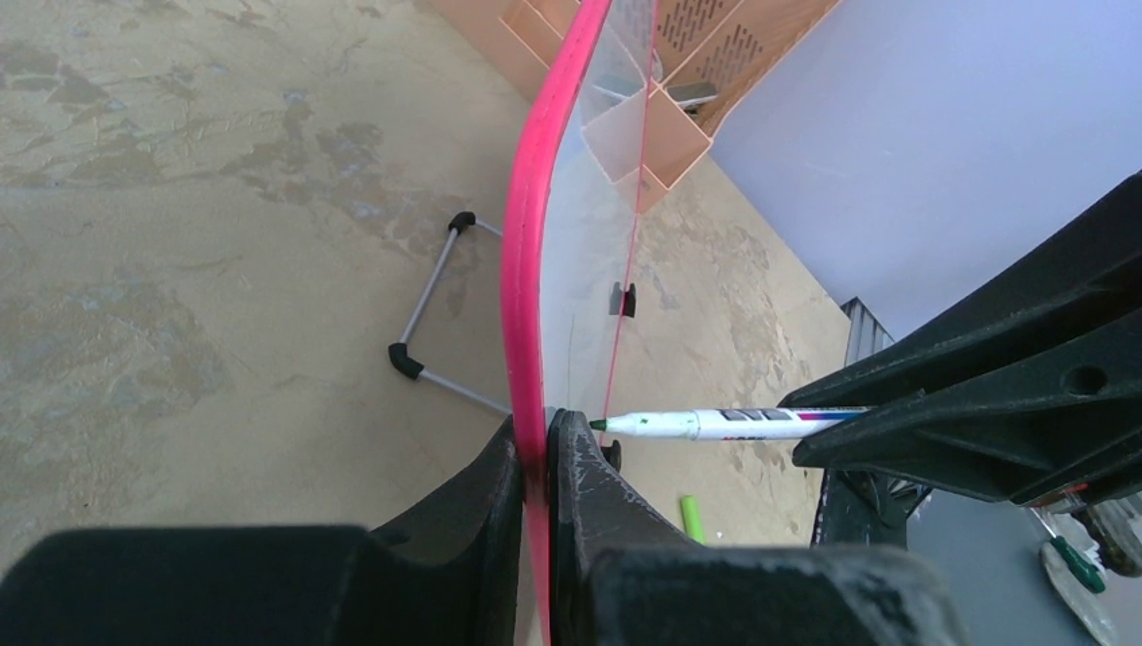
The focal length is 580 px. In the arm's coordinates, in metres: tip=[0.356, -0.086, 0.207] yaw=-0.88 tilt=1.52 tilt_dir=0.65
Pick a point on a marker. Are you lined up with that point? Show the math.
Marker: at (719, 423)
Where the gripper would land, going straight down: (329, 591)
Offset right in the picture ≈ 0.057 m
Offset up in the picture ≈ 0.016 m
Picture right, in the arm's axes = (cos(yaw), sin(yaw)) = (cos(-0.88), sin(-0.88)) = (0.637, -0.771)
Picture up, in the arm's axes = (-sin(yaw), cos(yaw)) = (0.771, 0.637)
Move = offset right × picture right + offset up × picture up = 0.057 × (0.637, -0.771) + 0.016 × (0.771, 0.637) = (0.049, -0.034) m
Goal = tip + move = (0.356, -0.086) + (0.049, -0.034) = (0.405, -0.120) m
Distance to move = √(0.049² + (-0.034)²) = 0.060 m
Lined up (within 0.02 m)? 0.060 ≥ 0.02, so no
